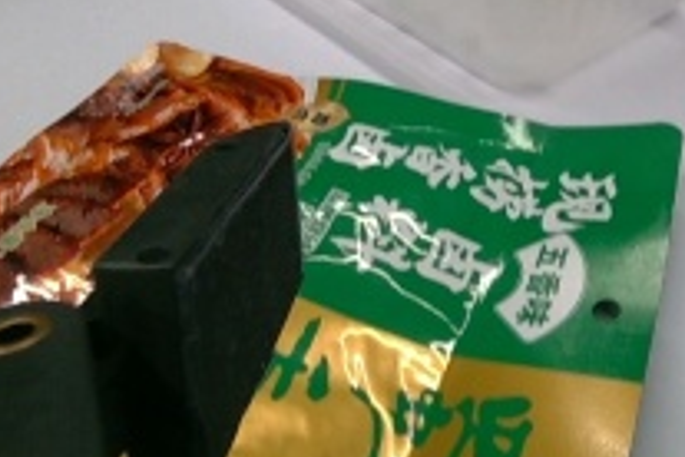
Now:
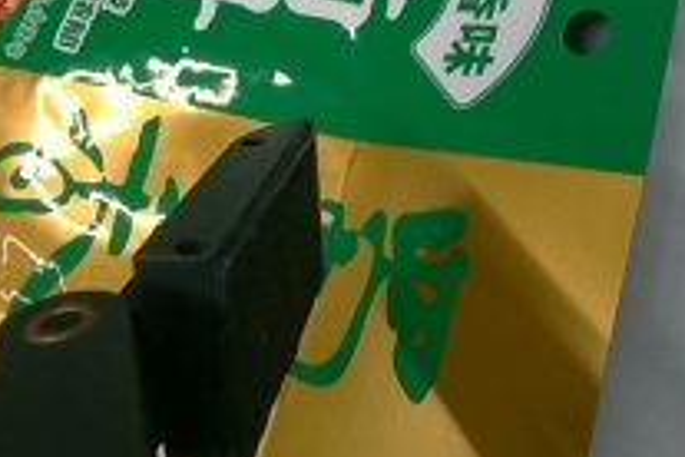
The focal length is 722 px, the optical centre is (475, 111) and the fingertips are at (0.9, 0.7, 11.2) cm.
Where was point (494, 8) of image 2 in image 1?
[549, 292]
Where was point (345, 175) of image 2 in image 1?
[442, 375]
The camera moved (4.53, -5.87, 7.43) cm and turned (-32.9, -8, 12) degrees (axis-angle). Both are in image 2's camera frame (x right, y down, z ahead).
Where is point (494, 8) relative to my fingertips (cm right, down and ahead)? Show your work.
Same point in image 1: (549, 292)
Lens distortion: small
Without the rotation = (549, 292) rotated by (32.9, 8, -12) degrees = (652, -166)
Shift in y = -166 - 8 = -174 px
Pixels from centre = -166 - 111 = -277 px
Depth = (focal length × move down - pixels from centre × move ahead) / shift = (722 × (-5.87) - (-277) × 7.43) / (-174) = (-4238.14 - (-2058.11)) / (-174) = -2180.03 / (-174) = 12.5 cm
Right of the camera = (x - centre x) × depth / focal length = (494 - 475) × 12.5 / 722 = 0.3 cm
Down from the camera = (y - centre y) × depth / focal length = (8 - 111) × 12.5 / 722 = -1.8 cm
From the fingertips = (right, down, depth) - fingertips = (0.3, -1.8, 12.5) - (0.9, 0.7, 11.2) = (-0.6, -2.5, 1.3) cm
Between the fingers? no
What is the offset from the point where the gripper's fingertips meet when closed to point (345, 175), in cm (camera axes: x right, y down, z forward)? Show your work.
Same point in image 1: (442, 375)
Lens distortion: small
Without the rotation = (442, 375) rotated by (32.9, 8, -12) degrees = (555, -60)
Shift in y = -60 - 175 = -235 px
Pixels from centre = -60 - 111 = -171 px
Depth = (focal length × move down - pixels from centre × move ahead) / shift = (722 × (-5.87) - (-171) × 7.43) / (-235) = (-4238.14 - (-1270.53)) / (-235) = -2967.61 / (-235) = 12.6 cm
Right of the camera = (x - centre x) × depth / focal length = (345 - 475) × 12.6 / 722 = -2.3 cm
Down from the camera = (y - centre y) × depth / focal length = (175 - 111) × 12.6 / 722 = 1.1 cm
From the fingertips = (right, down, depth) - fingertips = (-2.3, 1.1, 12.6) - (0.9, 0.7, 11.2) = (-3.2, 0.4, 1.4) cm
Between the fingers? maybe
